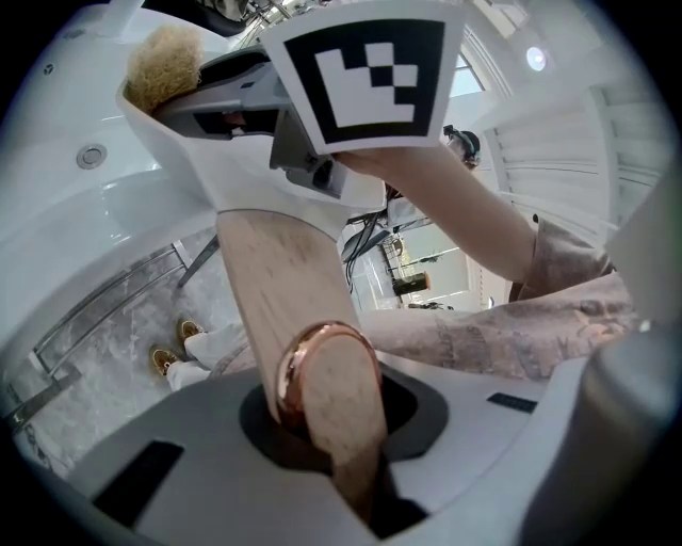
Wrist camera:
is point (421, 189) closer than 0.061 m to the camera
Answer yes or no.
No
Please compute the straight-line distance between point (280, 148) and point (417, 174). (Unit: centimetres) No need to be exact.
About 9 cm
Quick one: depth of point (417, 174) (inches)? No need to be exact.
About 4 in
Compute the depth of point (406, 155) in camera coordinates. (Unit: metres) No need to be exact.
About 0.09 m
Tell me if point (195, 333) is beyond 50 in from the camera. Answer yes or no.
No
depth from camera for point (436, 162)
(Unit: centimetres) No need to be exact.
About 9 cm
